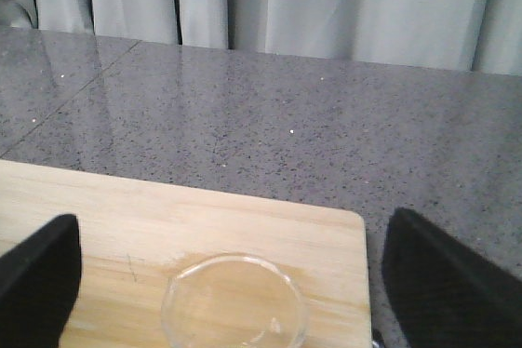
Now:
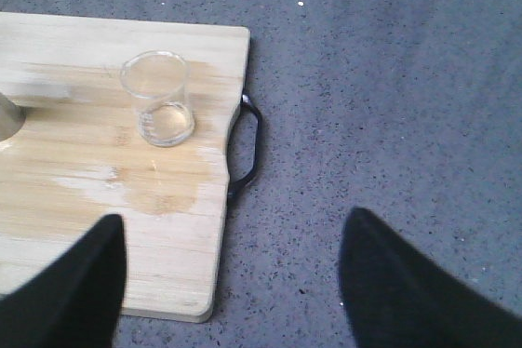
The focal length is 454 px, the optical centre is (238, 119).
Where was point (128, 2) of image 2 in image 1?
[177, 160]
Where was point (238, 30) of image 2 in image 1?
[346, 216]
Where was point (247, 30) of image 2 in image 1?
[359, 217]
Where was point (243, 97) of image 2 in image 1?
[373, 345]
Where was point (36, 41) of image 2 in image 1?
[33, 207]
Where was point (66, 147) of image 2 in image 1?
out of view
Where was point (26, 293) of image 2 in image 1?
on the gripper
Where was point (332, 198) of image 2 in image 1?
out of view
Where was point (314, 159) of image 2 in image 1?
out of view
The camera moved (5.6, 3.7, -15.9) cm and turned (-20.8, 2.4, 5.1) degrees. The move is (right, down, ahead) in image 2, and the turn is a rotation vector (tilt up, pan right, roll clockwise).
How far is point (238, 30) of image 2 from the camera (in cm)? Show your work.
Match in image 1: (346, 216)
Lens distortion: small
With the camera's turn undone = (346, 216) rotated by (20.8, -2.4, -5.1) degrees = (326, 40)
Shift in x = 326 - 238 = 88 px
Pixels from centre = 326 - 238 = 88 px
Depth = (focal length * move right - pixels from centre * move ahead) / shift = (454 * 5.6 - 88 * (-15.9)) / 88 = (2542.4 - (-1399.2)) / 88 = 3941.6 / 88 = 44.8 cm
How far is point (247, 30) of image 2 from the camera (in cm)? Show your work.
Match in image 1: (359, 217)
Lens distortion: small
With the camera's turn undone = (359, 217) rotated by (20.8, -2.4, -5.1) degrees = (339, 40)
Shift in x = 339 - 247 = 92 px
Pixels from centre = 339 - 238 = 101 px
Depth = (focal length * move right - pixels from centre * move ahead) / shift = (454 * 5.6 - 101 * (-15.9)) / 92 = (2542.4 - (-1605.9)) / 92 = 4148.3 / 92 = 45.1 cm
